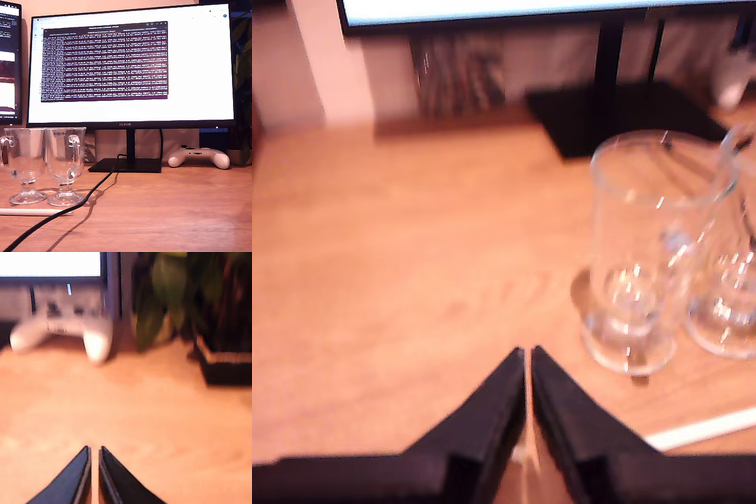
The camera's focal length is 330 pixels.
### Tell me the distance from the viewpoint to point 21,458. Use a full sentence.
The z-distance from the camera to point 21,458 is 30.1 cm.

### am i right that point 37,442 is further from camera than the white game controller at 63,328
no

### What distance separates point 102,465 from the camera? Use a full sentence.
The depth of point 102,465 is 11.1 cm.

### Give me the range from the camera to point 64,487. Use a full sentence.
Point 64,487 has a depth from the camera of 9.3 cm.

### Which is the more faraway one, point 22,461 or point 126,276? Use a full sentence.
Ranking point 22,461 and point 126,276 by depth, the farther comes out as point 126,276.

